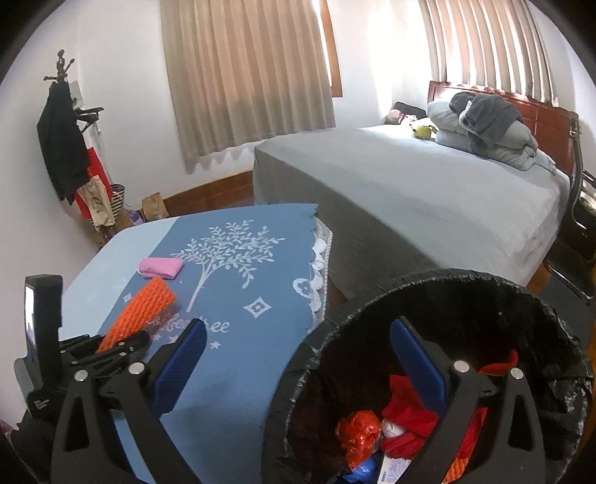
What depth does the camera see the spot at pixel (374, 76) at? Answer: 2.05 metres
Can you tell if the spot at pixel (208, 177) is more than 5 metres away from the camera? (Y/N) Answer: N
The spot at pixel (465, 146) or the spot at pixel (130, 278): which one is farther away from the camera? Answer: The spot at pixel (465, 146)
Has the spot at pixel (434, 109) got more than 2 metres of space between it and the camera? (Y/N) Answer: N
Between the spot at pixel (434, 109) and the spot at pixel (374, 76), what's the distance? Answer: 1.52 metres
